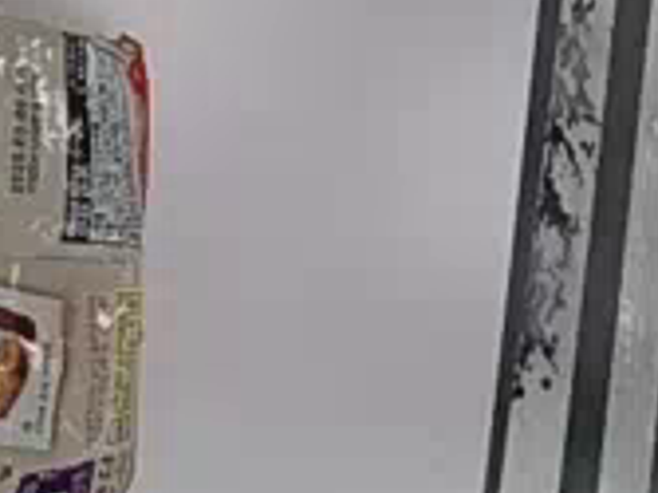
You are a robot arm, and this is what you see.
Question: Give me the depth of the spot at pixel <470, 88>.
Answer: The camera is 50.2 centimetres from the spot at pixel <470, 88>.

Question: Which lies at a shorter distance from the camera: the spot at pixel <557, 65> or the spot at pixel <293, 262>?
Answer: The spot at pixel <293, 262> is nearer the lens.

Question: Give the depth of the spot at pixel <191, 451> relative to the camera.
Answer: It's 33.3 centimetres away.

Question: How far do you reckon the spot at pixel <191, 451> is from the spot at pixel <498, 491>?
Answer: Close to 214.8 centimetres.

Question: Are the camera and the spot at pixel <226, 345> separated by more than 69 centimetres?
Answer: No

Question: What distance is the spot at pixel <632, 116> from the camera at?
Answer: 304.7 centimetres or so.

Question: Work out how far the spot at pixel <293, 262> is from the spot at pixel <470, 88>.
Answer: ~18.3 centimetres

Question: Estimate the distance that separates the spot at pixel <632, 116> and the spot at pixel <557, 65>.
Answer: ~65.0 centimetres

